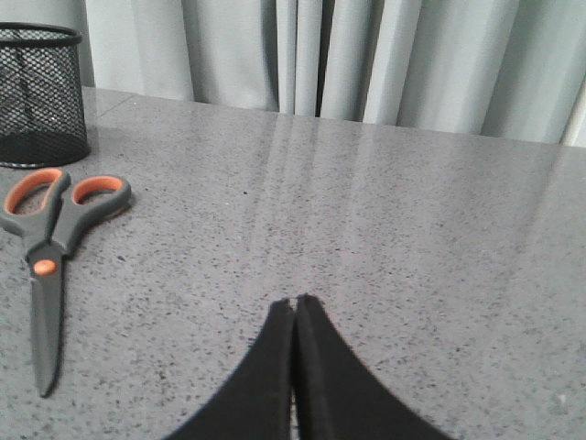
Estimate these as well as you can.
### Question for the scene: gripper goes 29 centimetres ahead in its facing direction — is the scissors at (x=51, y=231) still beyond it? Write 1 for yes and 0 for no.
0

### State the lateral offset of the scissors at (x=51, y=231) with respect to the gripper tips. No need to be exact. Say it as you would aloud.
Fourteen centimetres left.

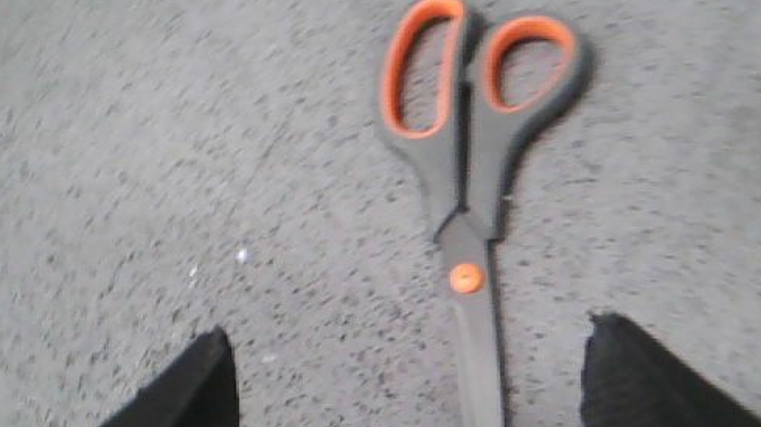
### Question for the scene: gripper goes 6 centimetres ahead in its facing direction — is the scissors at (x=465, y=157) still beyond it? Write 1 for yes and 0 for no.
1

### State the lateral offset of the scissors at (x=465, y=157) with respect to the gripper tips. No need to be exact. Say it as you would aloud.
Two centimetres right.

